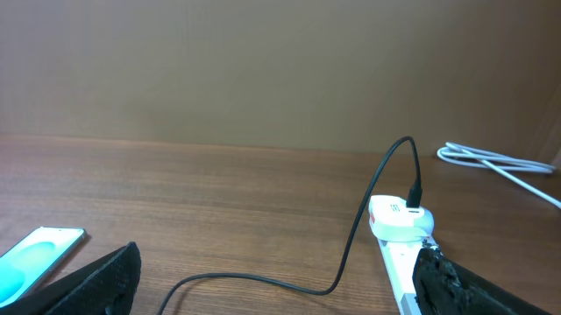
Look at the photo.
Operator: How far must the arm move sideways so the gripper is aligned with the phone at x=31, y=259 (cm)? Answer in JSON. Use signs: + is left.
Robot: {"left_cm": 27.9}
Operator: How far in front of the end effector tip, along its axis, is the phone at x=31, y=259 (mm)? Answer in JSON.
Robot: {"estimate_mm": 168}
